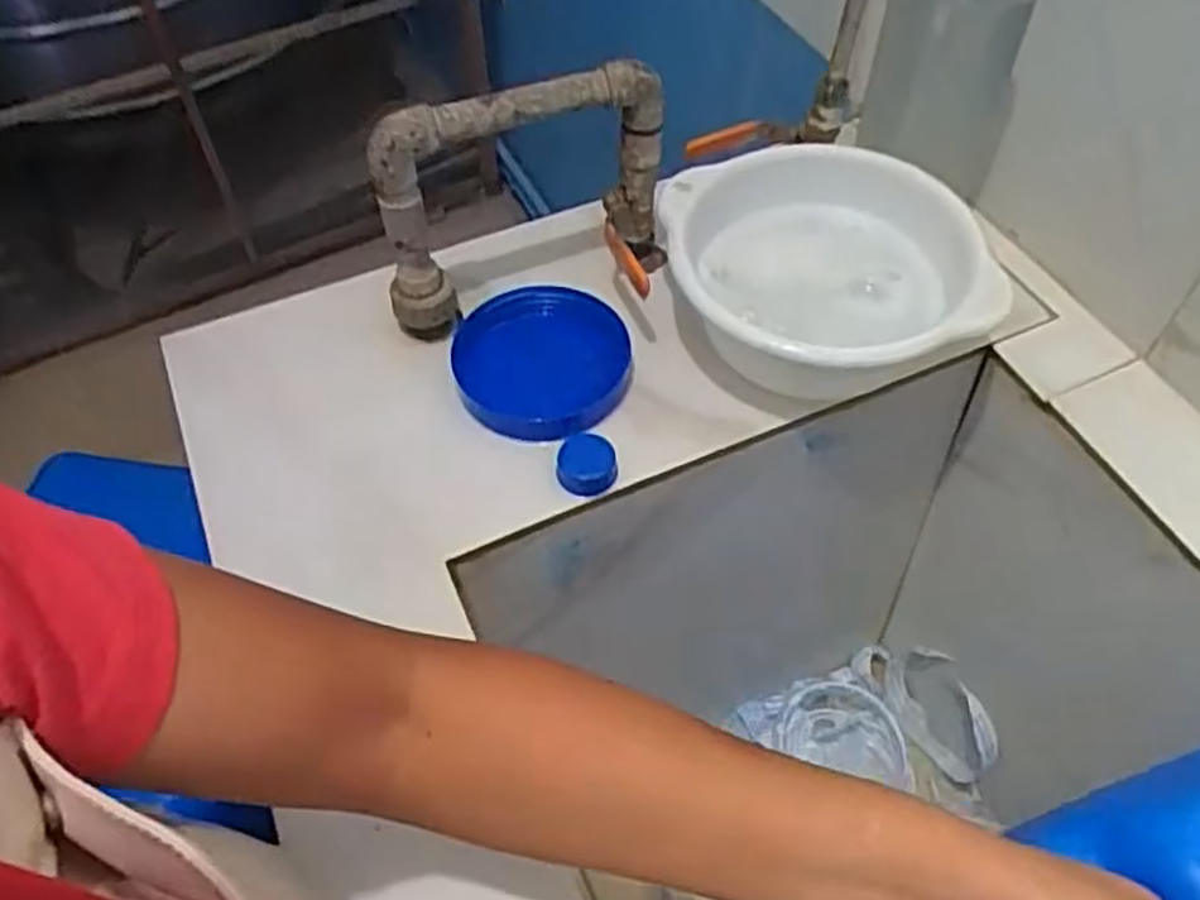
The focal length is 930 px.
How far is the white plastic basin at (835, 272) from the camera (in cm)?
64.4
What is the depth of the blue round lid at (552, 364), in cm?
64.5
